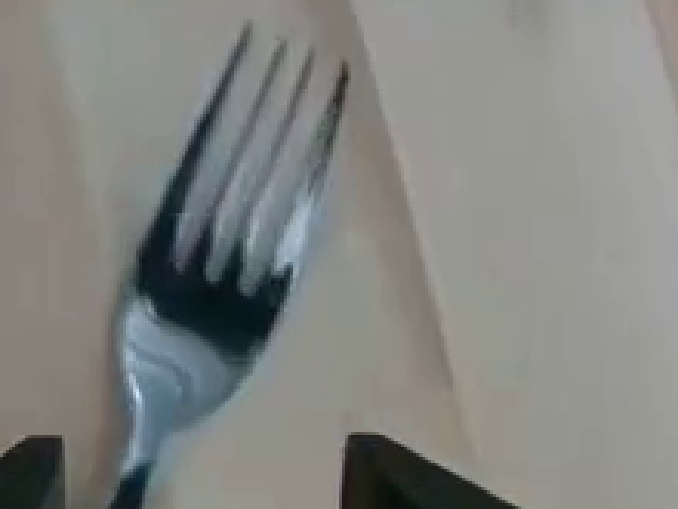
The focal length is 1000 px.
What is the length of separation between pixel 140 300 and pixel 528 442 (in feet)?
0.204

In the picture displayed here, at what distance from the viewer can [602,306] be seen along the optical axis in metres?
0.162

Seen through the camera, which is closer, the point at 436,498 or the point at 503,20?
the point at 436,498

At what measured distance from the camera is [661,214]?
0.540 ft

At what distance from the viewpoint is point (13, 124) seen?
0.152m

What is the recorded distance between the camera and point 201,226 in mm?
154

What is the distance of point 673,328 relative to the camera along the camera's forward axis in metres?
0.163

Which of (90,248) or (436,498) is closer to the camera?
(436,498)

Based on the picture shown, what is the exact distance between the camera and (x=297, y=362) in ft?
0.504

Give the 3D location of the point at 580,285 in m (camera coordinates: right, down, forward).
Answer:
(0.035, 0.005, 0.161)

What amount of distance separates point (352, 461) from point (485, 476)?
2.15 inches

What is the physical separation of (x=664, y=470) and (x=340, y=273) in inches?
2.21

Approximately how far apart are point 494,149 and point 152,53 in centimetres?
5.5

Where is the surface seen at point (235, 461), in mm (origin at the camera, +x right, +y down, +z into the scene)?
(-16, 31, 150)

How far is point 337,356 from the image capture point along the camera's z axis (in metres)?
0.155

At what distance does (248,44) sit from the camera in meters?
0.159

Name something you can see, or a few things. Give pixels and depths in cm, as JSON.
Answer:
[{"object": "white-handled metal fork", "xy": [183, 340], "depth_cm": 15.1}]
